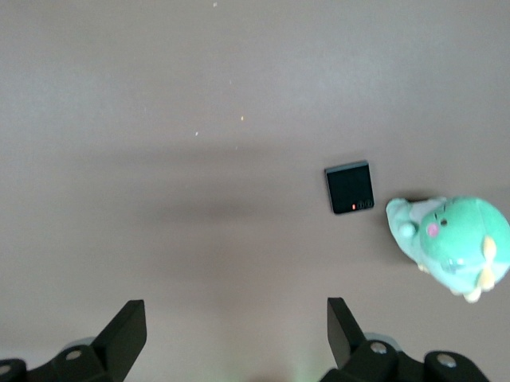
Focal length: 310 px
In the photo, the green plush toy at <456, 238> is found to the right of the gripper.
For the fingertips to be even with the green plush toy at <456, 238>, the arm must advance 19.8 centimetres.
